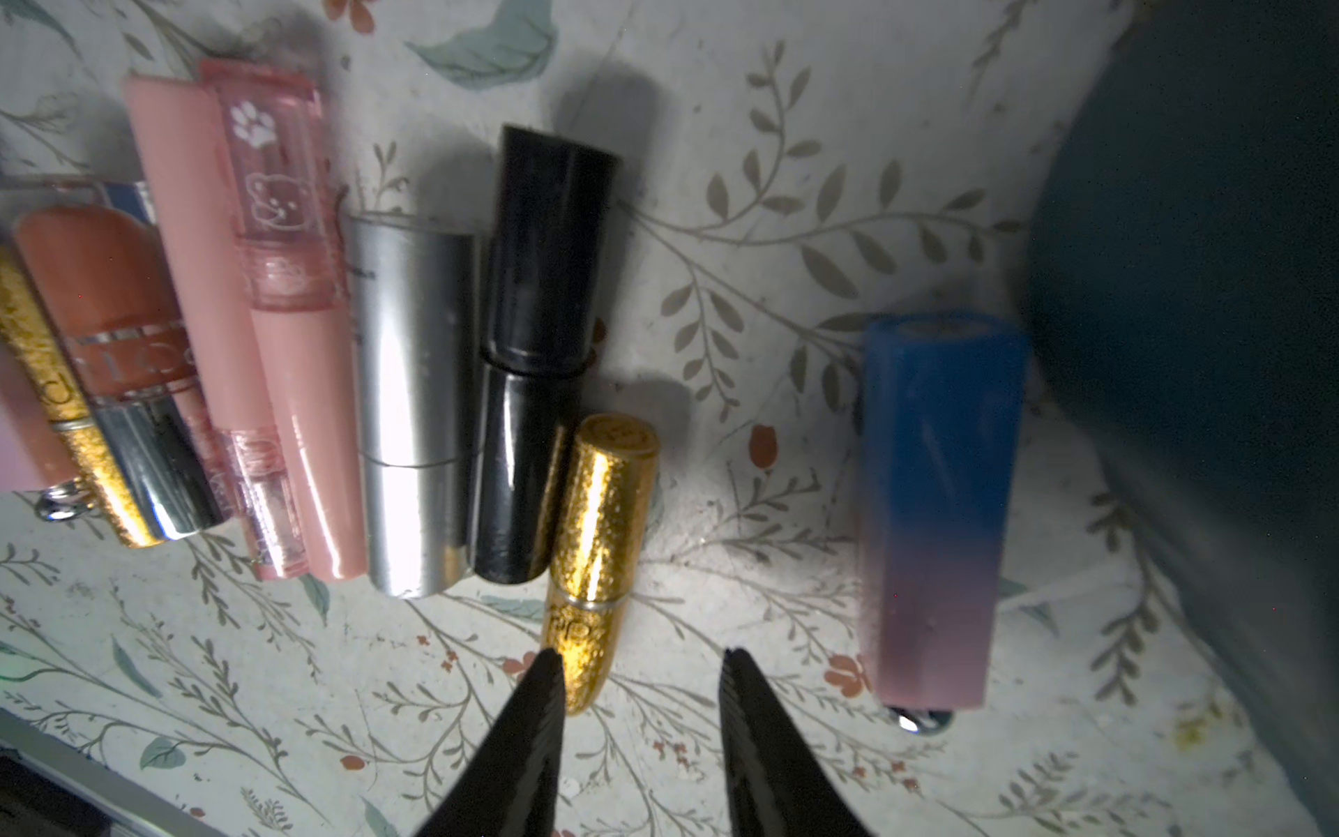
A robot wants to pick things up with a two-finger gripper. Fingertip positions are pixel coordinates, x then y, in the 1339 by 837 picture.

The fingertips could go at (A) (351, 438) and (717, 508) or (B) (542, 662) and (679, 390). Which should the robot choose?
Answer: B

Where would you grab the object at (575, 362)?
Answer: [[520, 610], [672, 395]]

